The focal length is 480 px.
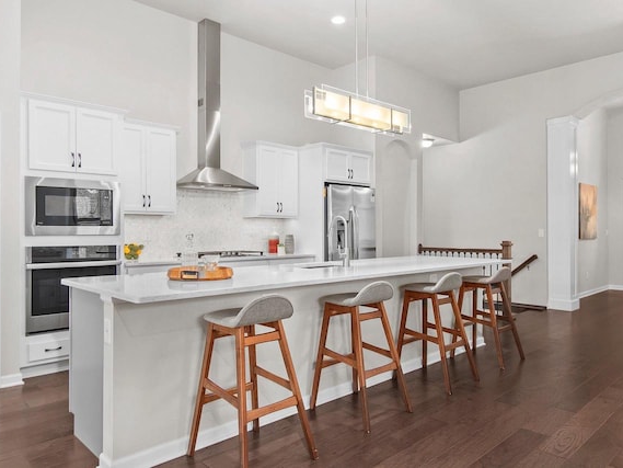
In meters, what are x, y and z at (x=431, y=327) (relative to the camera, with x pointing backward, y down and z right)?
(-3.98, 0.77, 0.99)

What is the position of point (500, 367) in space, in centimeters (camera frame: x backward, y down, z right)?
(-410, 113, 160)

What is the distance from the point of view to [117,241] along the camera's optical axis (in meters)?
4.29

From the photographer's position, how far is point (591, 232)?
28.8 feet

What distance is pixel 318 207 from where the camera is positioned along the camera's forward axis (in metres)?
5.92

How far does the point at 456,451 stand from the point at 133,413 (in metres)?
1.70

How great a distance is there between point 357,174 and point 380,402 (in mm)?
3560

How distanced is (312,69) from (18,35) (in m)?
3.85

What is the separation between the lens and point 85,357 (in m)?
2.72

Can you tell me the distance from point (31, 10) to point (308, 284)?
12.1 feet

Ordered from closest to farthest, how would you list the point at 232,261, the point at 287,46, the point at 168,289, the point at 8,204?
the point at 168,289
the point at 8,204
the point at 232,261
the point at 287,46

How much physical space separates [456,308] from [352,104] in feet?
5.84

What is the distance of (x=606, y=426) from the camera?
9.50 ft

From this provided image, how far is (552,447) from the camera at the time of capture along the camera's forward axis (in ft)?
8.59

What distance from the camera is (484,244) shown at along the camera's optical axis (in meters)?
7.97

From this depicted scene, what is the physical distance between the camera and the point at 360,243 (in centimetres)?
615

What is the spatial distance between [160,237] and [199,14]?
95.9 inches

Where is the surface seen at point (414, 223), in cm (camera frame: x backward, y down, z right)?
(-723, -16, 154)

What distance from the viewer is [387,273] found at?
339 centimetres

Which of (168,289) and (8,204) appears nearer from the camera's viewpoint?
(168,289)

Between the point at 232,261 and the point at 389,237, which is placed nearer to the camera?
the point at 232,261

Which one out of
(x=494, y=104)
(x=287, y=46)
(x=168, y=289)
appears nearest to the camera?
(x=168, y=289)
